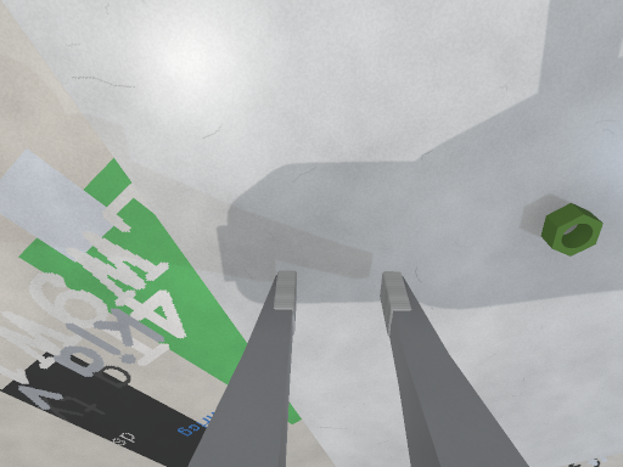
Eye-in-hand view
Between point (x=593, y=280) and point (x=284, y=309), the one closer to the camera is point (x=284, y=309).
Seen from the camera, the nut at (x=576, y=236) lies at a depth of 15.7 cm.
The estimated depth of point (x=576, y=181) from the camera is 14.7 cm.
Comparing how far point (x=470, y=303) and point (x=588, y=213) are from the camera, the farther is point (x=470, y=303).
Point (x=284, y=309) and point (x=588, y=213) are 11.4 cm apart.
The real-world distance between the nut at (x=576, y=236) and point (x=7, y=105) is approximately 19.7 cm.
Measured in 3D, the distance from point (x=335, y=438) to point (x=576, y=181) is 17.7 cm.
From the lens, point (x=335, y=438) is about 23.3 cm away.
